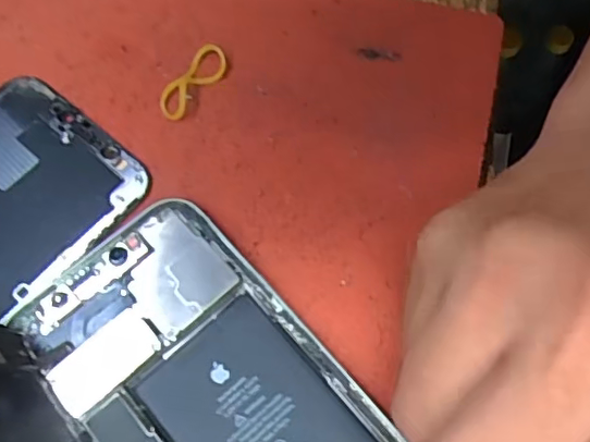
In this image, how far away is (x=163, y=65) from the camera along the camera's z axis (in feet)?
0.738

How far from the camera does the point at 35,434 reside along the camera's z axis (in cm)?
15.6

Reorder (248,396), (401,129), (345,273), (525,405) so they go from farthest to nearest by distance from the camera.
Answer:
(401,129) > (345,273) > (248,396) > (525,405)

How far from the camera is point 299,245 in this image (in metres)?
0.201

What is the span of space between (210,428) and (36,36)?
0.154 meters

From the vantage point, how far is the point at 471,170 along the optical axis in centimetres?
21.2

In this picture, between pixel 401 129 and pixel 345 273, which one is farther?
pixel 401 129

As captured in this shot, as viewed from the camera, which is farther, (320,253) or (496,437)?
(320,253)

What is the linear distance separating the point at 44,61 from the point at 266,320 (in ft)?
0.410

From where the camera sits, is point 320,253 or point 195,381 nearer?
point 195,381

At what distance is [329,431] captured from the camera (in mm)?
173

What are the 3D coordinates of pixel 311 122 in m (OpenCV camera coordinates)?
(0.006, -0.034, 0.217)

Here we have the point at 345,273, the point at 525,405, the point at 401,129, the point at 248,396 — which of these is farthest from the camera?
the point at 401,129

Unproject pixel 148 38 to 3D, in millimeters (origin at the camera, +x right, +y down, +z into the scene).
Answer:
(-54, -67, 229)

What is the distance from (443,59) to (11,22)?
0.524 feet

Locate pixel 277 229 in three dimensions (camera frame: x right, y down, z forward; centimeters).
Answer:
(-0.6, 0.3, 20.3)

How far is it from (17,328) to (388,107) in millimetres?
141

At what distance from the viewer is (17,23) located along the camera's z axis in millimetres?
229

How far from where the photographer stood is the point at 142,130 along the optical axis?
214mm

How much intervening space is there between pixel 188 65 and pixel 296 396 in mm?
123

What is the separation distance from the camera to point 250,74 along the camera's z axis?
0.733 ft

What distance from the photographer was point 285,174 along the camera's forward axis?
0.690ft
